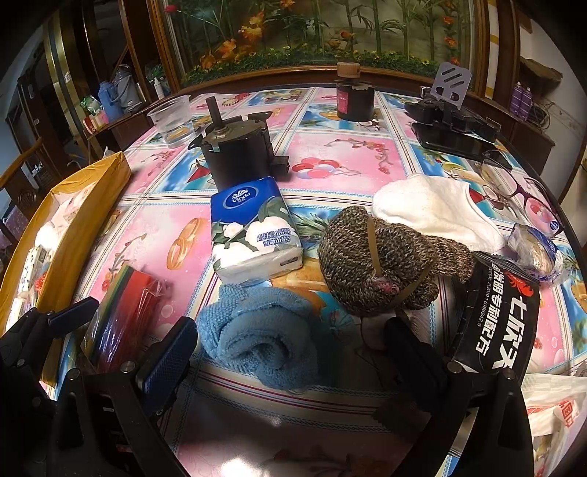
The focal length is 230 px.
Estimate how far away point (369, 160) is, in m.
0.213
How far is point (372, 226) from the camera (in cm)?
10.6
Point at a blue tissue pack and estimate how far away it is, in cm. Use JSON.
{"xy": [255, 240], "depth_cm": 13.0}
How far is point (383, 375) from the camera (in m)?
0.098
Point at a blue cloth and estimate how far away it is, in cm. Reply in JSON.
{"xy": [261, 332], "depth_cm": 8.2}
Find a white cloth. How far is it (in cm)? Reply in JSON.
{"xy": [435, 206], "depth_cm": 13.2}
